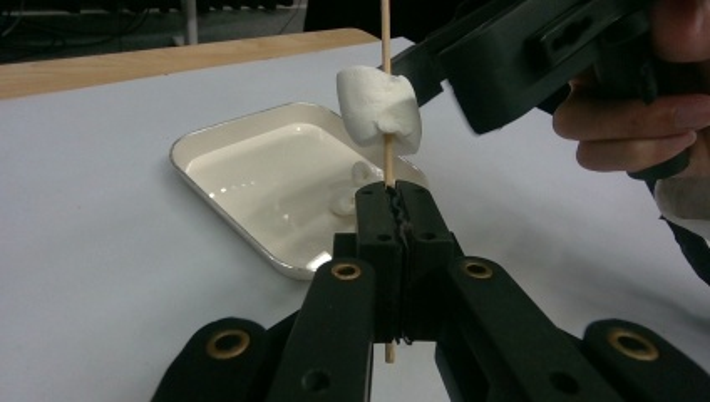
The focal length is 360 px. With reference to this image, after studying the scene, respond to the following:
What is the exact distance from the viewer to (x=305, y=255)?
0.754 ft

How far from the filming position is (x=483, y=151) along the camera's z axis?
38.6cm

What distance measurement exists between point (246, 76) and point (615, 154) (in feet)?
1.111

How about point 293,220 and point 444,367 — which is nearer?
point 444,367

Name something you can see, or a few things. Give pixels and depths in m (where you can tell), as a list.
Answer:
- thin wooden skewer [385, 32]
- tray [220, 143]: 0.282 m
- white marshmallow [377, 108]: 0.140 m

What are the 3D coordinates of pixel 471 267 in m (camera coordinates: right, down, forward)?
(0.024, 0.014, 0.076)

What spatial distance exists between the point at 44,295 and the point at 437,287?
0.198 m

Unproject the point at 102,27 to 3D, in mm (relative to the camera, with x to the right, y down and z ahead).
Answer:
(-1161, -800, 1658)

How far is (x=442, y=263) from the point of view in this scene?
7.9 cm

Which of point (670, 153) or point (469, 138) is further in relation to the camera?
point (469, 138)

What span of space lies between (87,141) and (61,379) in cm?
17.4

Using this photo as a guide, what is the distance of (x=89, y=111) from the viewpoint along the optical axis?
0.935ft

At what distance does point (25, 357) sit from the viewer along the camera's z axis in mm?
157

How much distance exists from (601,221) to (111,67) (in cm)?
51.1

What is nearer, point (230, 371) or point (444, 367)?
point (230, 371)

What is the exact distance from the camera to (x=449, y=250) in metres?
0.080

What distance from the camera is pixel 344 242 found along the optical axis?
0.093 meters

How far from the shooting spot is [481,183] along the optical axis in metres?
0.341
